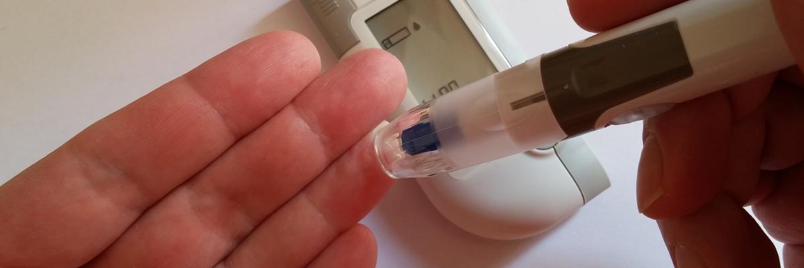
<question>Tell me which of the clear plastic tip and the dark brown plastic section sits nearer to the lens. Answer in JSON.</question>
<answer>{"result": "dark brown plastic section"}</answer>
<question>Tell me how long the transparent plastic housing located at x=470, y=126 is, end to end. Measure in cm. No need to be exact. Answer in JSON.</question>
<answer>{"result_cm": 4}</answer>
